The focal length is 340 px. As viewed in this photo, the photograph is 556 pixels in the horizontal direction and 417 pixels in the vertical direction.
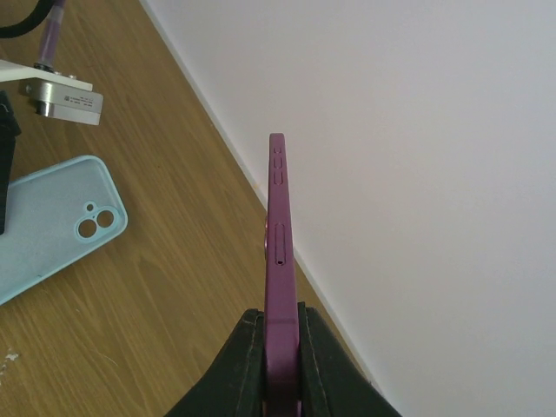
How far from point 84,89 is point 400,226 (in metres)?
0.39

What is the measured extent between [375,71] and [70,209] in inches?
14.38

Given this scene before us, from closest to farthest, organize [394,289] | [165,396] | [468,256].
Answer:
[165,396] < [468,256] < [394,289]

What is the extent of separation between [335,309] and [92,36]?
532mm

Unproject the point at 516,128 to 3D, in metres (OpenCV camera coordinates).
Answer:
(0.255, -0.088, 0.361)

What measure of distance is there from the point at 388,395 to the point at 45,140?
1.940ft

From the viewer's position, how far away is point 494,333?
1.452 ft

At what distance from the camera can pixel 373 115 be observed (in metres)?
0.44

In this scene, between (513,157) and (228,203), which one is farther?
(228,203)

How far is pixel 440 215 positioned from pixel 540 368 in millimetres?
232

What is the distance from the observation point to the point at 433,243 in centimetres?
44.7

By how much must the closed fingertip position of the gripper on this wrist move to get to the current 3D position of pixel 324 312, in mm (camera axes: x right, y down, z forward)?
(71, 129, 441)

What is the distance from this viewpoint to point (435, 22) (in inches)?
14.51

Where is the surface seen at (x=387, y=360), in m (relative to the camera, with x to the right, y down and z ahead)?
(0.174, 0.243, 0.547)

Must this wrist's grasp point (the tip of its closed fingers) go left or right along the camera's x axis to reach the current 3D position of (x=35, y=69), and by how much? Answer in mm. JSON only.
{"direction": "left", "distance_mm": 155}

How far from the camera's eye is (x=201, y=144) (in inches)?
19.69

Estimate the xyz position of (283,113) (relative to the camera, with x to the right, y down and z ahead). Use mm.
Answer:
(6, -143, 503)

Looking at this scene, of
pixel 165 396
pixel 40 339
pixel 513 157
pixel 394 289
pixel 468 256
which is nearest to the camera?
pixel 40 339

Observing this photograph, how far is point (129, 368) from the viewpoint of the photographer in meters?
0.30

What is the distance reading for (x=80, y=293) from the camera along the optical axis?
0.993 feet

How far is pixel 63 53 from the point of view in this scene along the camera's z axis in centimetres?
40.0

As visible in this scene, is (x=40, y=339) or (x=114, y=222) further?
(x=114, y=222)

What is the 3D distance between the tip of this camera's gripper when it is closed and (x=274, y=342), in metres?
0.02

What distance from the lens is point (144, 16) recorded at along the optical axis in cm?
53.6

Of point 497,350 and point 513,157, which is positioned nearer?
point 513,157

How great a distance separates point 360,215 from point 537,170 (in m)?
0.21

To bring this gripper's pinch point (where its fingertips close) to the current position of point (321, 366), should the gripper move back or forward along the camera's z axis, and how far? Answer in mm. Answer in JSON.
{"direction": "back", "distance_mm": 34}
